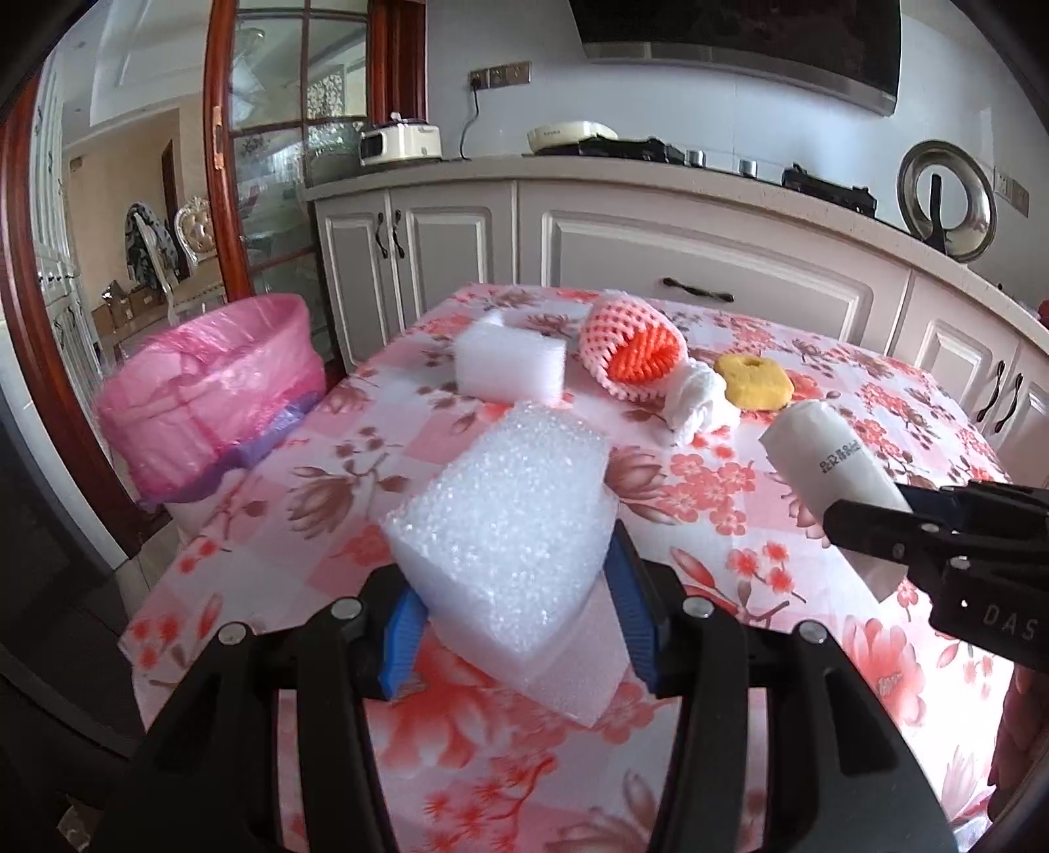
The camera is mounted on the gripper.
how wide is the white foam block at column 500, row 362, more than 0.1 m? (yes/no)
No
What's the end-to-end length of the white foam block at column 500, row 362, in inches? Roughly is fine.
close to 3 in
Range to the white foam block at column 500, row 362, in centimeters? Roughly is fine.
The white foam block at column 500, row 362 sits about 29 cm away.
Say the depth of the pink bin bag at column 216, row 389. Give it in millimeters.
Roughly 223 mm.
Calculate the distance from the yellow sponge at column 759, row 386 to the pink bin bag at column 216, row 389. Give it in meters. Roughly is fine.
Around 0.42 m, point to point.
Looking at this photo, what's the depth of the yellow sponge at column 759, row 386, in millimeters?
The depth is 291 mm.
